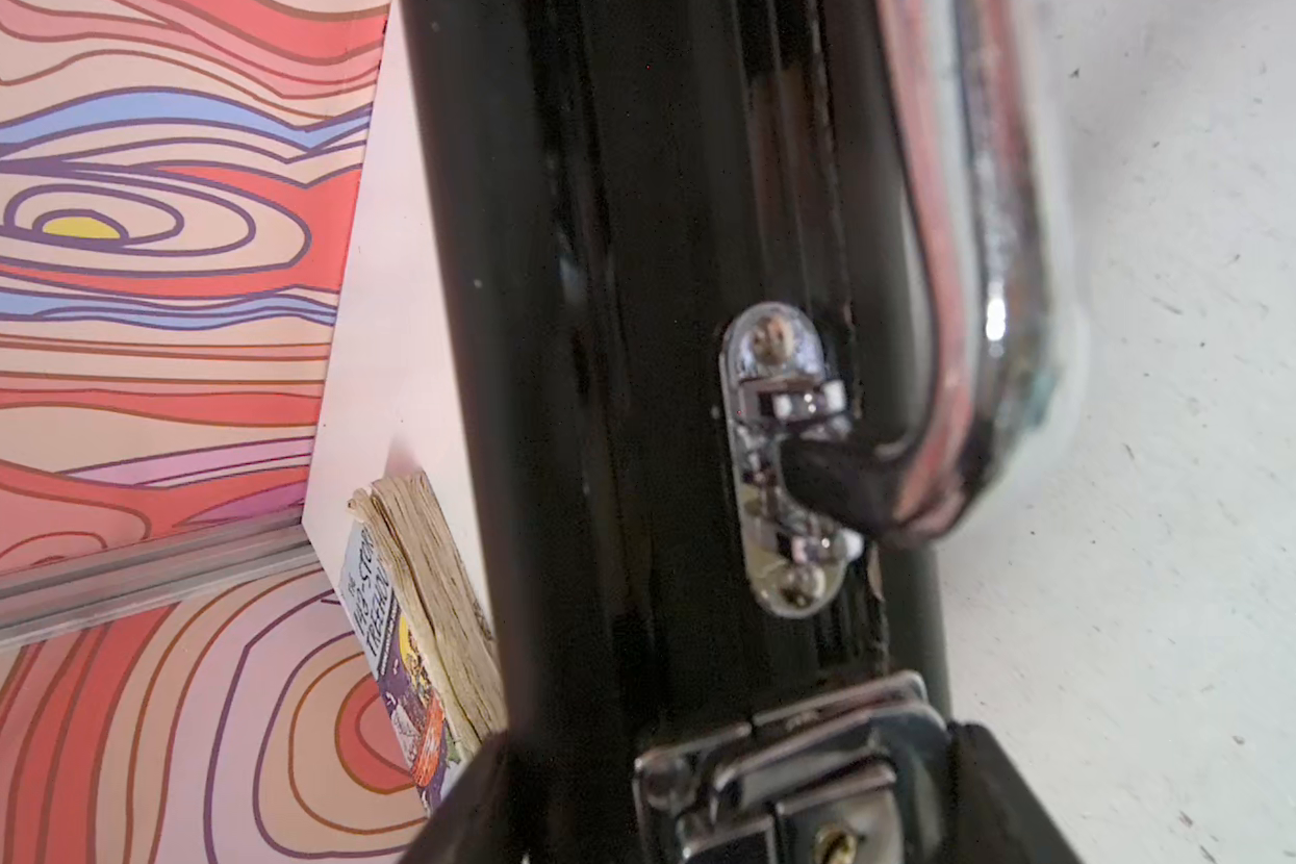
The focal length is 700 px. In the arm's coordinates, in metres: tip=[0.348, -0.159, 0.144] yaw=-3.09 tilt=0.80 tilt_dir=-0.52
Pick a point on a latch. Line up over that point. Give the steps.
Latch: pixel (794, 813)
Going straight down, the gripper lands at: (711, 780)
Offset right in the picture ≈ 0.019 m
Offset up in the picture ≈ 0.008 m (measured in the arm's xy plane; from this camera angle, the point appears below the landing spot)
Picture right, in the arm's axes = (cos(yaw), sin(yaw)) = (cos(-3.09), sin(-3.09)) = (-0.999, -0.052)
Picture up, in the arm's axes = (-sin(yaw), cos(yaw)) = (0.052, -0.999)
Move = offset right × picture right + offset up × picture up = 0.019 × (-0.999, -0.052) + 0.008 × (0.052, -0.999) = (-0.019, -0.009) m
Target = tip + move = (0.348, -0.159) + (-0.019, -0.009) = (0.329, -0.168) m
Distance to move = √((-0.019)² + (-0.009)²) = 0.021 m
Already lined up (within 0.02 m)? 0.021 ≥ 0.02, so no
